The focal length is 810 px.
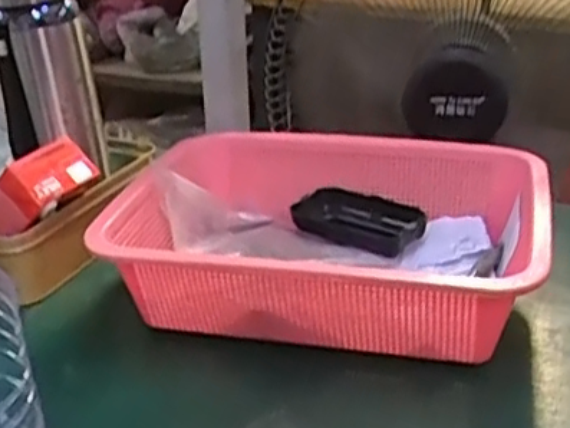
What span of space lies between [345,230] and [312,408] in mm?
194

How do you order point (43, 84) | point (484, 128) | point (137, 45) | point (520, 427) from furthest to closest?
point (137, 45) → point (484, 128) → point (43, 84) → point (520, 427)

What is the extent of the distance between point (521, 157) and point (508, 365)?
17.8 cm

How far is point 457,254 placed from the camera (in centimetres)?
60.3

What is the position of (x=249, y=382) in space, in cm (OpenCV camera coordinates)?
(-2.3, 10.9, 52.6)

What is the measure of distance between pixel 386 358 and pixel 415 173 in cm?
19.0

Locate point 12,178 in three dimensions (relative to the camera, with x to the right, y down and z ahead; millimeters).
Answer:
(-194, -25, 581)

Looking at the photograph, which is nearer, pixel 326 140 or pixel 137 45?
pixel 326 140

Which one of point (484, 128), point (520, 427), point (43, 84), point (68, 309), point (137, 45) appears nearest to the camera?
point (520, 427)

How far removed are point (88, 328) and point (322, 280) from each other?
190mm

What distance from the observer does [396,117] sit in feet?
2.516

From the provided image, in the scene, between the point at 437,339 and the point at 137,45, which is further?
the point at 137,45

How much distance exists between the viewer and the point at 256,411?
1.639 feet

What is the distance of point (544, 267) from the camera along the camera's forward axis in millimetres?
477

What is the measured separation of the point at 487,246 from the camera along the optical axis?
0.614 m

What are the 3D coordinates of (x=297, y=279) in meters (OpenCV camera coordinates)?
(0.008, 0.040, 0.490)

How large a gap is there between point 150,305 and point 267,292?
93 millimetres

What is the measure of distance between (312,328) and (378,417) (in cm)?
7.6

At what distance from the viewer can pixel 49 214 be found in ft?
1.987

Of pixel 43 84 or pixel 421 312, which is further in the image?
pixel 43 84

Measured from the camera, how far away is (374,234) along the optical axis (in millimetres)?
634

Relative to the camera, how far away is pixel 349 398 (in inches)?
19.85

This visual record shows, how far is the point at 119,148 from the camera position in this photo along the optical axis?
760mm
